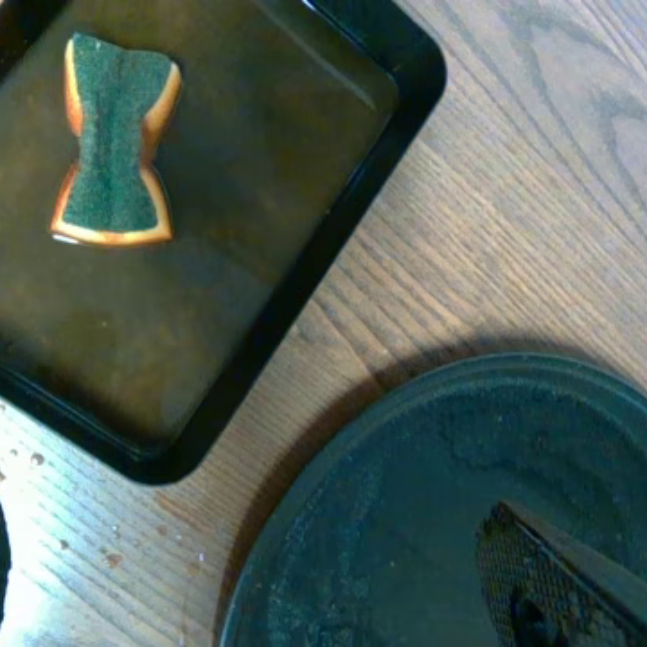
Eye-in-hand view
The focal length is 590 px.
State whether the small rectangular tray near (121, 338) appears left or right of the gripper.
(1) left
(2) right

1

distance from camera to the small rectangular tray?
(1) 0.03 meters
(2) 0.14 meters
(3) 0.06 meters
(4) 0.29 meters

4

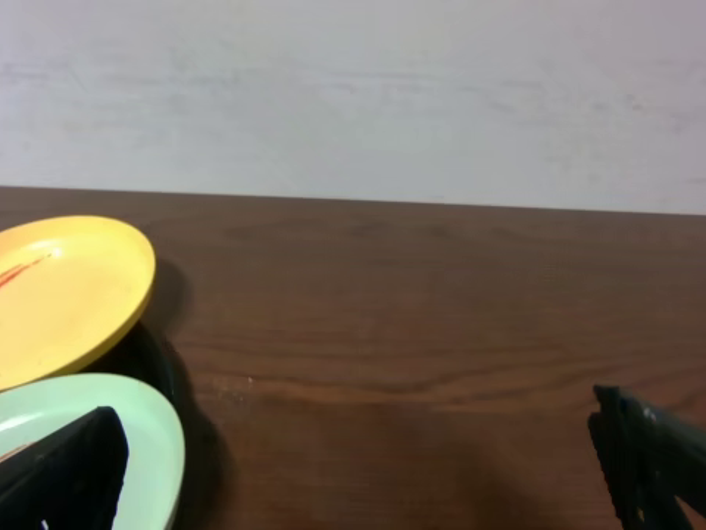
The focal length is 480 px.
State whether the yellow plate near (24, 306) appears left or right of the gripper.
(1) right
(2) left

2

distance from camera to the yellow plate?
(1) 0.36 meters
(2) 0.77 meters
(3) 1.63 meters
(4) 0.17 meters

1

